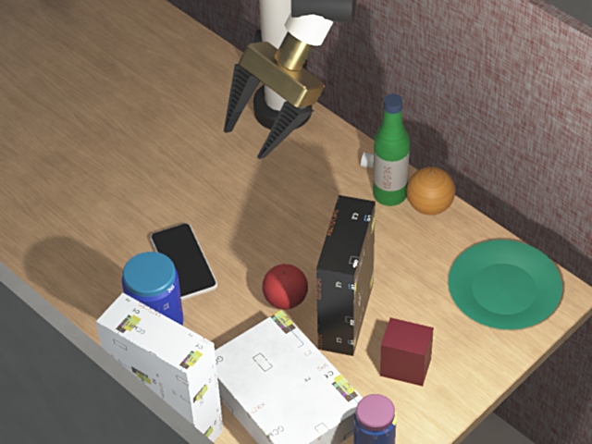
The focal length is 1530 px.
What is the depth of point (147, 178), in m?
2.706
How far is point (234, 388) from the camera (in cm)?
234.6
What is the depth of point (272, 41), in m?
2.623
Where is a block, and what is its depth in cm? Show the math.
Position in the image: (406, 351)
Opposite edges: (381, 345), (430, 357)
Size in the image = sqrt((430 - 381)^2 + (357 - 345)^2) = 50 px
Actual size: about 7.9 cm
Depth = focal length * actual size / size in the image = 1530 * 7.9 / 50 = 241.7 cm
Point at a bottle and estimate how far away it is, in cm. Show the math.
Position in the image: (391, 154)
Opposite edges: (373, 149), (409, 150)
Size in the image = sqrt((409 - 373)^2 + (150 - 149)^2) = 36 px
Actual size: about 5.9 cm
Depth = focal length * actual size / size in the image = 1530 * 5.9 / 36 = 250.8 cm
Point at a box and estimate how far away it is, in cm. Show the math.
Position in the image: (165, 360)
Opposite edges: (111, 306), (218, 397)
Size in the image = sqrt((218 - 111)^2 + (397 - 306)^2) = 140 px
Actual size: about 21.3 cm
Depth = focal length * actual size / size in the image = 1530 * 21.3 / 140 = 232.8 cm
